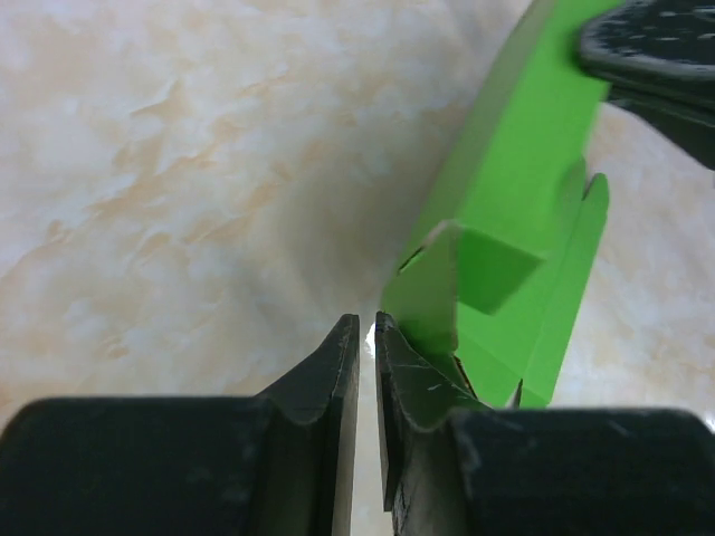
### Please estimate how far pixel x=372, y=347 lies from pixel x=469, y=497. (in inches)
Close to 6.8 in.

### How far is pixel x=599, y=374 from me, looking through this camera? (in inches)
I'd estimate 9.9 in.

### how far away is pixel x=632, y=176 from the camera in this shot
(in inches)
Roughly 11.6 in from the viewpoint.

